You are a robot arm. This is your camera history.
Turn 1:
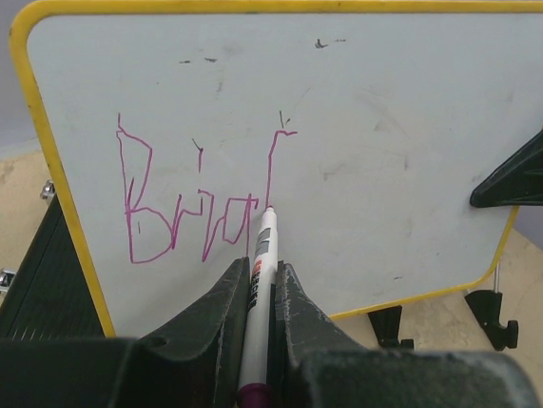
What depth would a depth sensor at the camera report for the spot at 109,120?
17cm
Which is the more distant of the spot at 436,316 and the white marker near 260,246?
The spot at 436,316
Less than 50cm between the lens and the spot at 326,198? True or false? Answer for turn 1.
True
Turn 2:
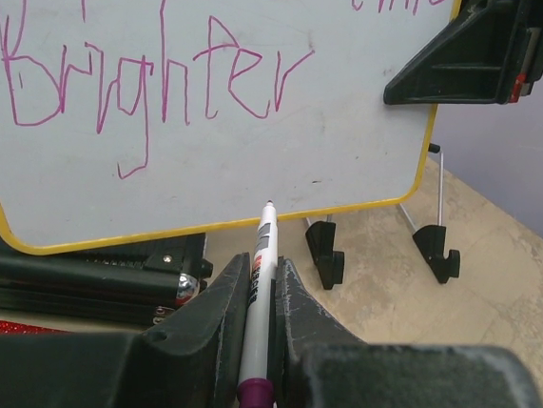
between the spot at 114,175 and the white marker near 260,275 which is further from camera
The spot at 114,175
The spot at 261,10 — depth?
22cm
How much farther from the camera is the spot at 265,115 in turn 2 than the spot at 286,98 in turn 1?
6cm
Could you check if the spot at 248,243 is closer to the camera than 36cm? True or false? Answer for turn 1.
True
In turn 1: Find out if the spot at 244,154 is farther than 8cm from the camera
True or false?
True
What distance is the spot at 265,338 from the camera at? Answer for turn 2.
10cm
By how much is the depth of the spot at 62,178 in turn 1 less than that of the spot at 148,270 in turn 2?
8cm
